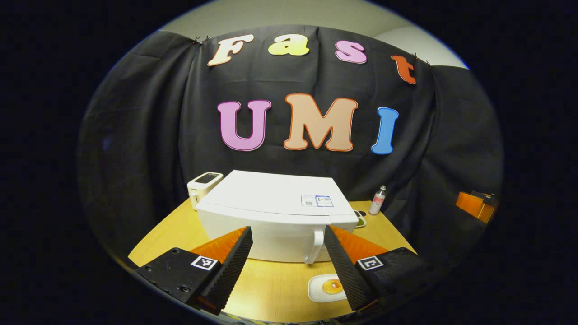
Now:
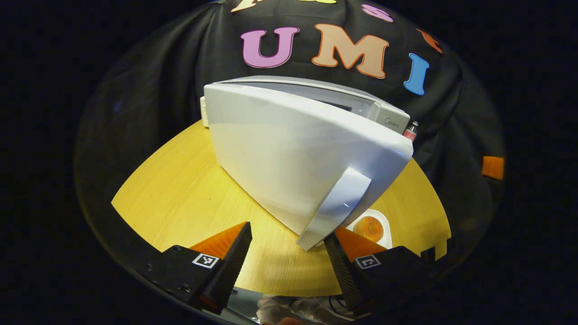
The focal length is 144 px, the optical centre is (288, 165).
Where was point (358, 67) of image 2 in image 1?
[327, 144]
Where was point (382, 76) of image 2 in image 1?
[349, 147]
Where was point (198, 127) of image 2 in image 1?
[189, 207]
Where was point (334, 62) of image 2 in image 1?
[304, 144]
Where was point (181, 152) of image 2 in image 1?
[180, 235]
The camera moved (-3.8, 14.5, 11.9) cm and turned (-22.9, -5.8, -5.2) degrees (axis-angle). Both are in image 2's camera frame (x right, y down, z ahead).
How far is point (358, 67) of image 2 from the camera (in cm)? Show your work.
Match in image 1: (327, 144)
Lens distortion: too large to triangulate
Depth ≈ 42.8 cm
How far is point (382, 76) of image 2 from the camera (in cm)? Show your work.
Match in image 1: (349, 147)
Lens distortion: too large to triangulate
Depth ≈ 42.2 cm
